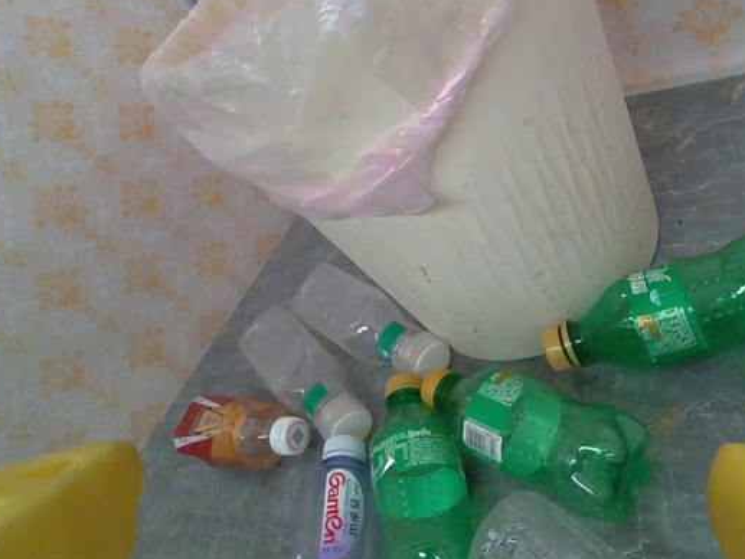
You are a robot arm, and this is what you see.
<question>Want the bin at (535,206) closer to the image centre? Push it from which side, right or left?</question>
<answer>right</answer>
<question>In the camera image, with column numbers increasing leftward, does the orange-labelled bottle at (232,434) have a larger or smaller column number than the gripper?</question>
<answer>larger</answer>
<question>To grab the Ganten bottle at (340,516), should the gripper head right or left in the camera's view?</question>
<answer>left</answer>
